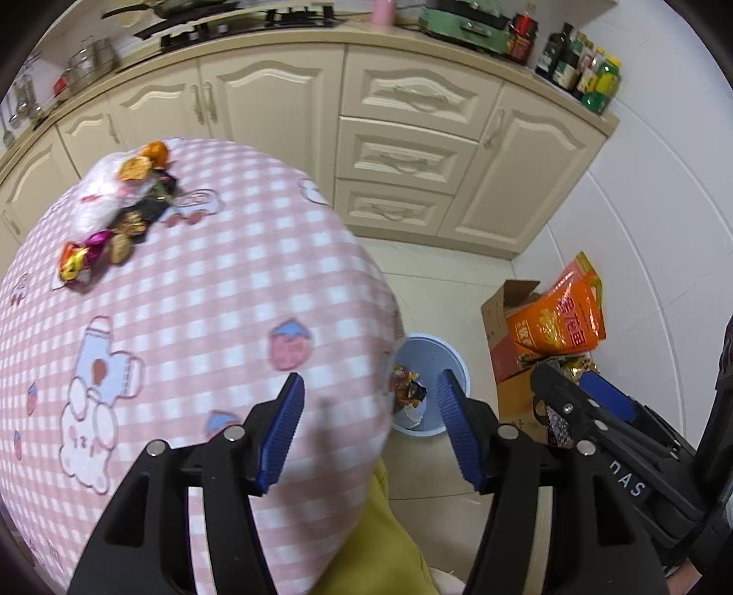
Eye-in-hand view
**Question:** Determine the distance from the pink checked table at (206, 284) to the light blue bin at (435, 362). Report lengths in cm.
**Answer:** about 65.5 centimetres

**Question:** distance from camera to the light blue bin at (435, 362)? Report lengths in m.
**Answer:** about 0.734 metres

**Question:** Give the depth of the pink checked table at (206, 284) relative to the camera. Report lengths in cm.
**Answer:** about 17.2 centimetres

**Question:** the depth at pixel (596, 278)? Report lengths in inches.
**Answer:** about 25.3 inches

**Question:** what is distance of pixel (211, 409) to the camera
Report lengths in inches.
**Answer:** about 5.4 inches

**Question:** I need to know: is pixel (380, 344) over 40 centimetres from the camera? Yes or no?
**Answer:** no

